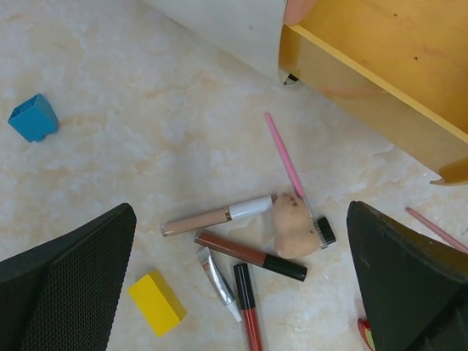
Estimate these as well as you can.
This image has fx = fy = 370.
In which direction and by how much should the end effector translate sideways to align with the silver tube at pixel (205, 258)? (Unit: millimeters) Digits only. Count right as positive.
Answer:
-31
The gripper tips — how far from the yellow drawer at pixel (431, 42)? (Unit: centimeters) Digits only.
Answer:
18.6
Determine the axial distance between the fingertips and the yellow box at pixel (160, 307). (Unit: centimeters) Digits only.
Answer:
2.7
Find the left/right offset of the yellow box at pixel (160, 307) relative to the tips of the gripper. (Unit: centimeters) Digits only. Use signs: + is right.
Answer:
-6.8
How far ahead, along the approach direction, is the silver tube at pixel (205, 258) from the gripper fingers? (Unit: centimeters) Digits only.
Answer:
6.7
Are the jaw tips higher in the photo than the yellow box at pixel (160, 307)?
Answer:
yes
